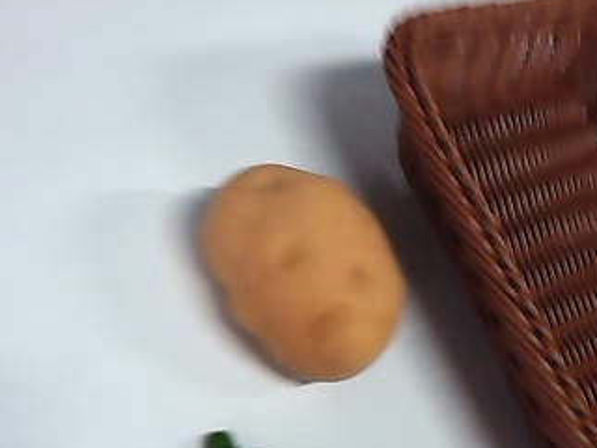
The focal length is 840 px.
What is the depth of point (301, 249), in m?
0.309
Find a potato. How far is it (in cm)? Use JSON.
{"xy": [301, 258], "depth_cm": 30.8}
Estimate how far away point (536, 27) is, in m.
0.452
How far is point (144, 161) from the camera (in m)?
0.362
